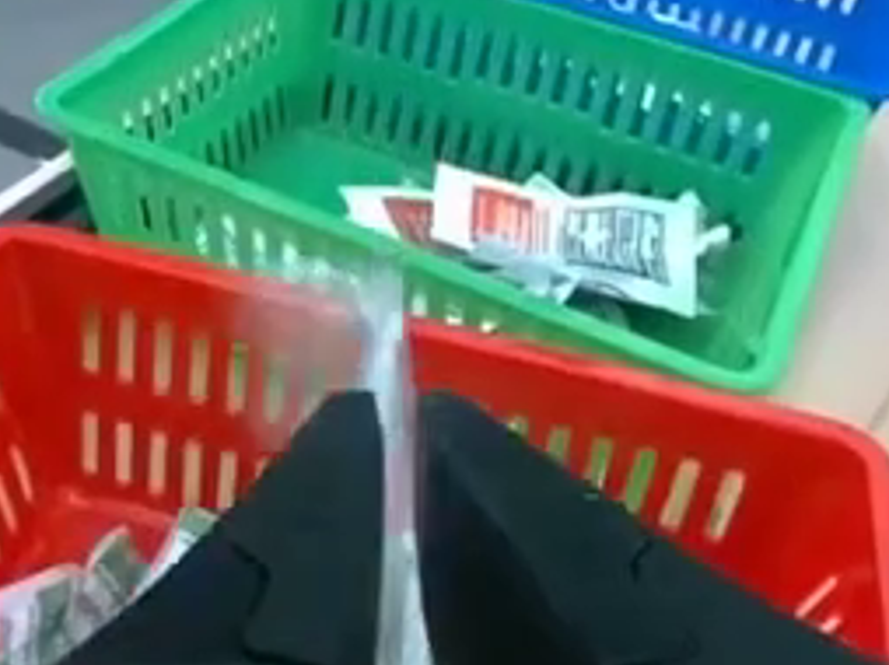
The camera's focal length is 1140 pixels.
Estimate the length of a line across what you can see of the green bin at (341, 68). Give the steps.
Physical size ≈ 15.4 cm
Opposite edges: (93, 56), (826, 239)
Size in the image = sqrt((826 - 93)^2 + (239 - 56)^2) = 755 px
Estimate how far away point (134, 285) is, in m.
0.197
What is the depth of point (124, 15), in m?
2.149
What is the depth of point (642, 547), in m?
0.073
